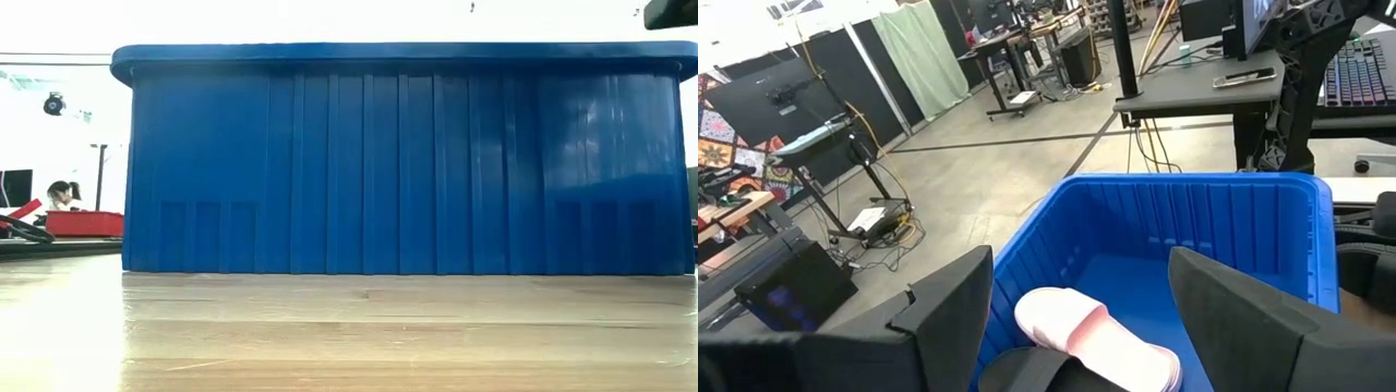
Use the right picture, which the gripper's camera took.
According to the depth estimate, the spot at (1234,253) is 0.61 meters from the camera.
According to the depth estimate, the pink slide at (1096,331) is 0.52 meters from the camera.
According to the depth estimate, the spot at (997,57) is 4.82 meters from the camera.
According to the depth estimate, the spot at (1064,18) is 4.43 meters from the camera.
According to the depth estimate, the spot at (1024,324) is 0.55 meters from the camera.
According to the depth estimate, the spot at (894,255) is 2.71 meters from the camera.
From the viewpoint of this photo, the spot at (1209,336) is 0.08 meters away.
